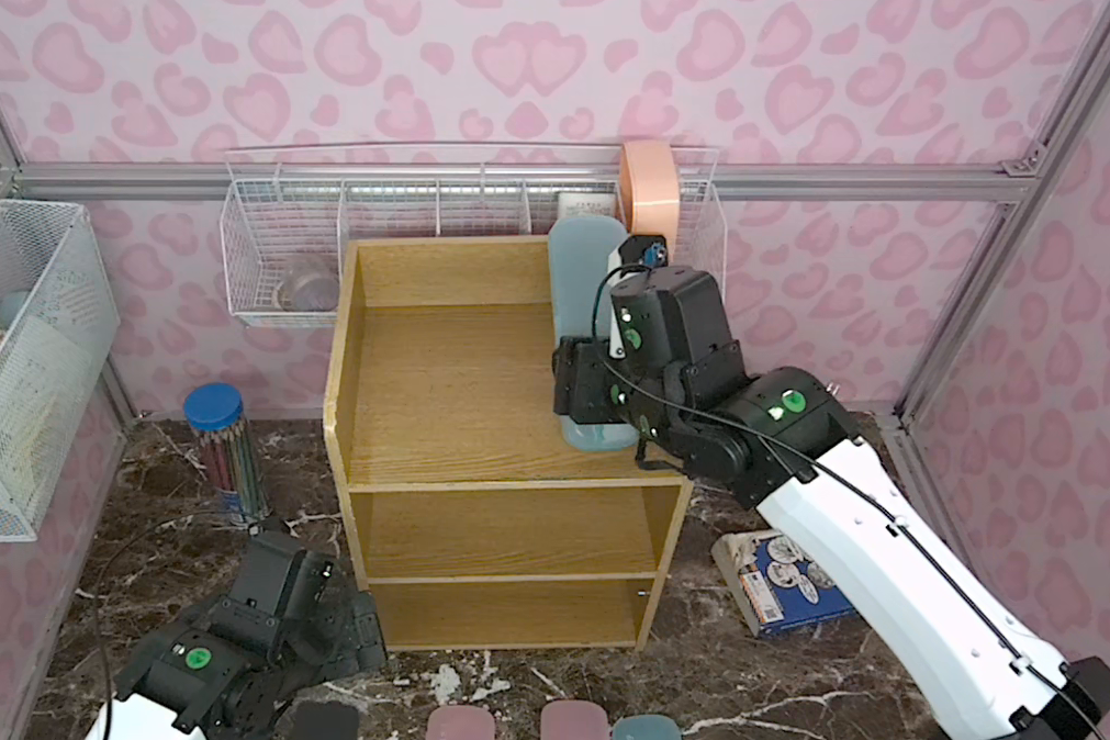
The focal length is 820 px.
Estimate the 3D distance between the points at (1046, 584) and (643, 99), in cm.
75.8
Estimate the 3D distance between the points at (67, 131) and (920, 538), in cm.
97.1
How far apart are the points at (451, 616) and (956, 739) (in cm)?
59.9
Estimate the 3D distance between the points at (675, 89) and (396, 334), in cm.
42.2
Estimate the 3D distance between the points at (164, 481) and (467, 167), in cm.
60.6
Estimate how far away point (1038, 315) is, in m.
1.01
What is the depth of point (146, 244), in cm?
106.0
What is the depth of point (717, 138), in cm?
96.5
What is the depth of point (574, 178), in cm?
95.4
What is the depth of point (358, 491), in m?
0.74
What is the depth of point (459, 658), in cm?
98.1
